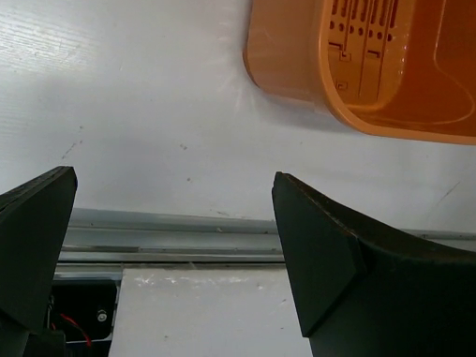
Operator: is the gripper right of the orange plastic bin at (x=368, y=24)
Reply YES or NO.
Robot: NO
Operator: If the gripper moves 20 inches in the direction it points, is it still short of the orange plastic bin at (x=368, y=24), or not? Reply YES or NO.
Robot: NO
